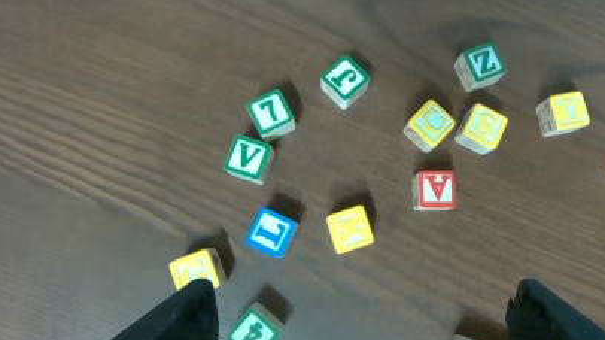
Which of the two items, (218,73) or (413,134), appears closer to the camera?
(413,134)

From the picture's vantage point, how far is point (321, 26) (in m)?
0.44

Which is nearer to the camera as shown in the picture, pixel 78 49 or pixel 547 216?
pixel 547 216

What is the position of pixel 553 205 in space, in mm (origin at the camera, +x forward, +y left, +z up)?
(400, -218, -31)

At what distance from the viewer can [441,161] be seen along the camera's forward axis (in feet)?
1.35

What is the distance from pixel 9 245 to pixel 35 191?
0.149 ft

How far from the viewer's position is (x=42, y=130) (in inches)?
17.11

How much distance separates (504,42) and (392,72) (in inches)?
4.32

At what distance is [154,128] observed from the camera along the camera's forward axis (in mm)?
429

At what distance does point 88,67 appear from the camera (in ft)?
1.45

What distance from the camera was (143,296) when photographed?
0.41 m

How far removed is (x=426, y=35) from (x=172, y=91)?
233mm

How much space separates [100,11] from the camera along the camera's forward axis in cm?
44.9

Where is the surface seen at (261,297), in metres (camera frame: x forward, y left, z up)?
(0.404, 0.031, -0.102)

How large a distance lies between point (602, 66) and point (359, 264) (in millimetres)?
289

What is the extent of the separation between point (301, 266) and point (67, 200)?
20.0cm

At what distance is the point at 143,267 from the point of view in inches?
16.25

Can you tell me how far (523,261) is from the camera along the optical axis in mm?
396

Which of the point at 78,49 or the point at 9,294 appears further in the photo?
the point at 78,49

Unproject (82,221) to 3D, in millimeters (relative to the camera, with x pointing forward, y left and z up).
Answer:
(421, 177, -41)

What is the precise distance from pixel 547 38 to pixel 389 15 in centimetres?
15.0
